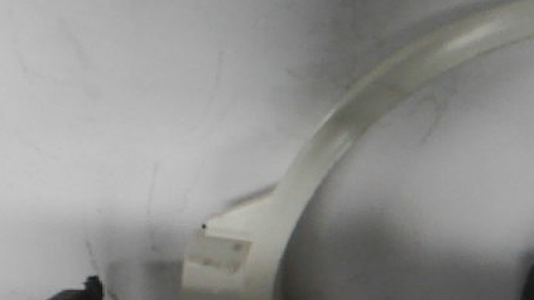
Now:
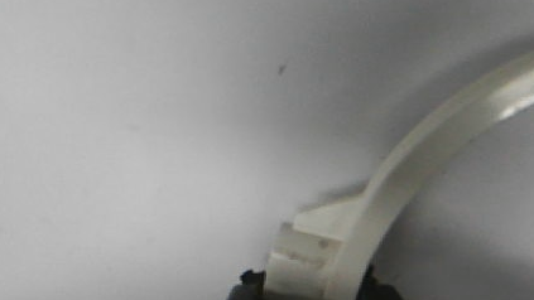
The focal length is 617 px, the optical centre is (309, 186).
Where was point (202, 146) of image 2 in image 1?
out of view
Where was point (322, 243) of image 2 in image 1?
moved
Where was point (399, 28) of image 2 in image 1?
out of view
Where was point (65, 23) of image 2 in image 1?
out of view
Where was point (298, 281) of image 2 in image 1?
moved
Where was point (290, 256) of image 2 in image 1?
moved
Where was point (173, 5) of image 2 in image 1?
out of view
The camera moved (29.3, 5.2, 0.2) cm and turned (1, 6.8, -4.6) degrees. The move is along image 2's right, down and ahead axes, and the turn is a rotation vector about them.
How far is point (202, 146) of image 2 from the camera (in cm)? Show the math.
Same point in image 1: out of view, so can't triangulate
Estimated depth ≈ 13.1 cm
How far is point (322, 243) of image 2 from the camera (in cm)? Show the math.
Same point in image 1: it moved, so can't triangulate
Estimated depth ≈ 12.1 cm
